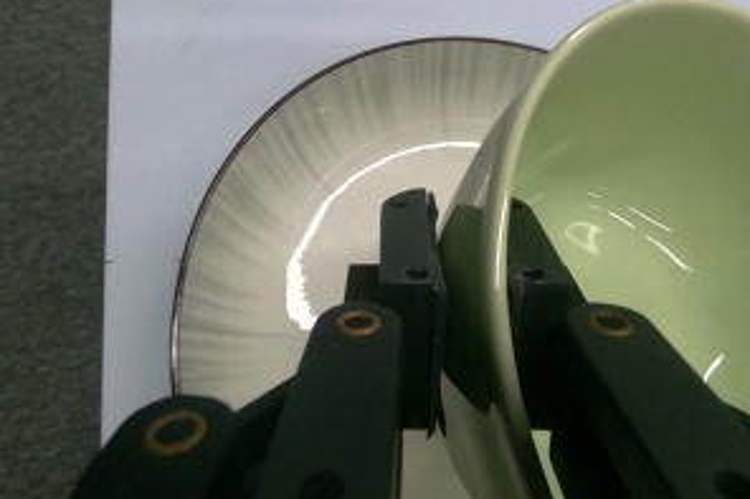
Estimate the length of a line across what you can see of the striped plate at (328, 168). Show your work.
Real span ≈ 12.6 cm
Opposite edges: (173, 359), (465, 38)
Span in the image = sqrt((465 - 173)^2 + (359 - 38)^2) = 434 px
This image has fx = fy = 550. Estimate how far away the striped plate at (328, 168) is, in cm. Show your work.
Distance = focal length * real span / span in the image = 550 * 12.6 / 434 = 16.0 cm
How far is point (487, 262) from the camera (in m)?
0.07
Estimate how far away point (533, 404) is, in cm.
7.5
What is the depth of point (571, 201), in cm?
14.8
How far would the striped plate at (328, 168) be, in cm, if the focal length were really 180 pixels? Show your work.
Distance = focal length * real span / span in the image = 180 * 12.6 / 434 = 5.2 cm
